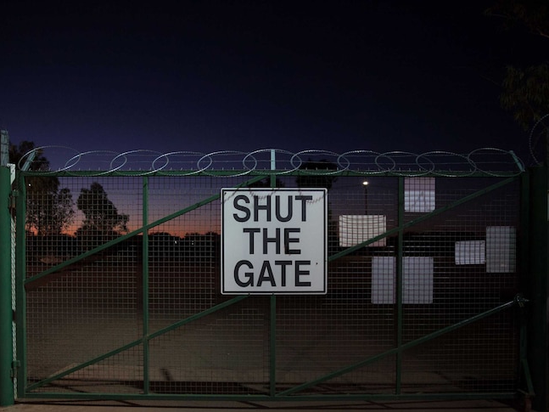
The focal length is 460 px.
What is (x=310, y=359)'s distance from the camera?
768 cm

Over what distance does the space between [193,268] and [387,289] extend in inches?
95.1

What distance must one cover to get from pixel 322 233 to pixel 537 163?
2765 mm

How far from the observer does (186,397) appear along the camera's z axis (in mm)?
5501

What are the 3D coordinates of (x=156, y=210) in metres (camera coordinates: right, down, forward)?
(-1.43, 0.05, 5.53)

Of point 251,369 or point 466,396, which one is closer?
point 466,396

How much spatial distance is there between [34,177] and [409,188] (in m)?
4.66

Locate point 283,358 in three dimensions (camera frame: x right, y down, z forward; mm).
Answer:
(159, 2597, 7835)

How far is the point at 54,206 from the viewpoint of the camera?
5.65 meters

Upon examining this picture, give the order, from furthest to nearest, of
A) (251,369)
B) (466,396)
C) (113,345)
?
1. (113,345)
2. (251,369)
3. (466,396)

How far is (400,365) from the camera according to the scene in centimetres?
560

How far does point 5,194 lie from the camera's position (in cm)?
555

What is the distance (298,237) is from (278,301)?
927 centimetres

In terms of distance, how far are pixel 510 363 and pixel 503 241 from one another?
7.63 ft

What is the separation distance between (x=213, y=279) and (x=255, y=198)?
1184 millimetres

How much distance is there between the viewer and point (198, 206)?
18.1 feet

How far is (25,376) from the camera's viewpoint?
564cm

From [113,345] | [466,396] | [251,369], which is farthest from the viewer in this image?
[113,345]

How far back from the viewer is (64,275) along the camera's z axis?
6.06 metres

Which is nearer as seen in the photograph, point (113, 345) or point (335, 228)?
point (335, 228)

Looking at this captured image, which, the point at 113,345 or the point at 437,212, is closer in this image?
the point at 437,212

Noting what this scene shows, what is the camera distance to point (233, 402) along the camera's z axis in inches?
224

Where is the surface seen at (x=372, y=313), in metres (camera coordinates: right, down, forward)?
(1.18, 1.30, 5.53)
